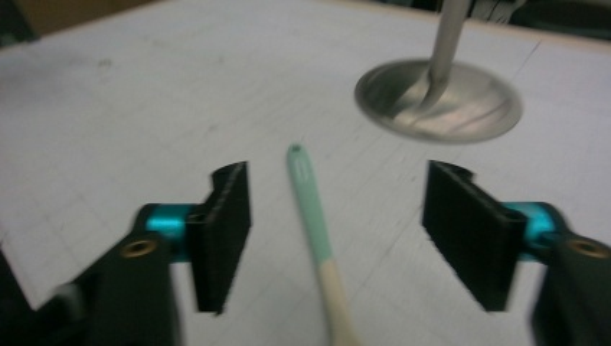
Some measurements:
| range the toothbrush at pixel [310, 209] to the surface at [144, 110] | 0.212 m. |
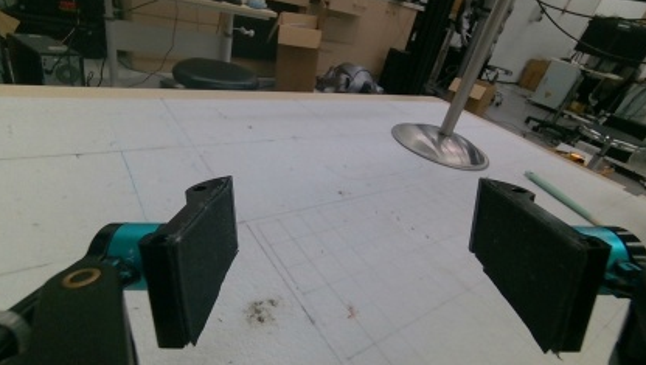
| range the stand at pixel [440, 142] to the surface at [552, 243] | 0.450 m. |
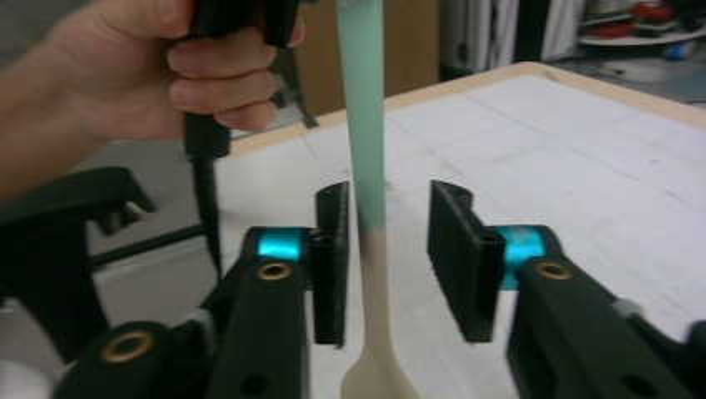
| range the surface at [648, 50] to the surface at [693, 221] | 2.968 m. |
